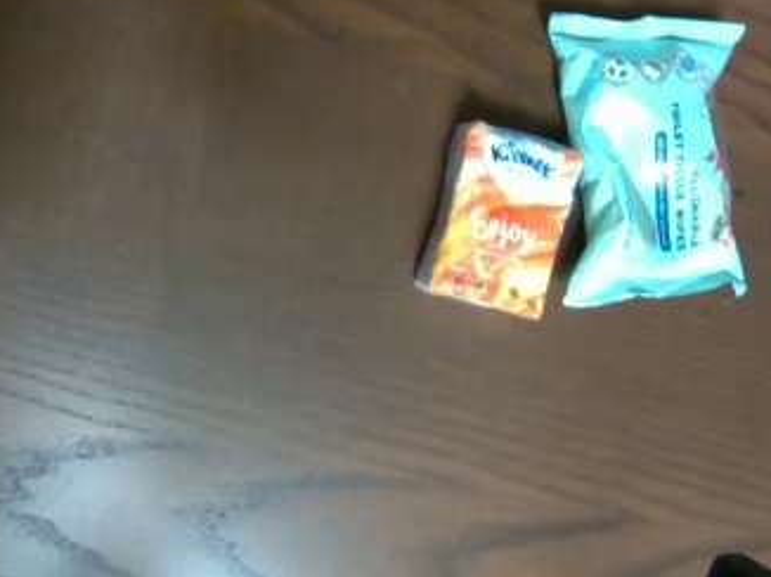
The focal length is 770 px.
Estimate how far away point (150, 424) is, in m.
0.331
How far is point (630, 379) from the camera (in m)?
0.365
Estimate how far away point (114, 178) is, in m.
0.316
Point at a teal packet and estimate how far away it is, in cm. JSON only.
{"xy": [642, 65], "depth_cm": 31.0}
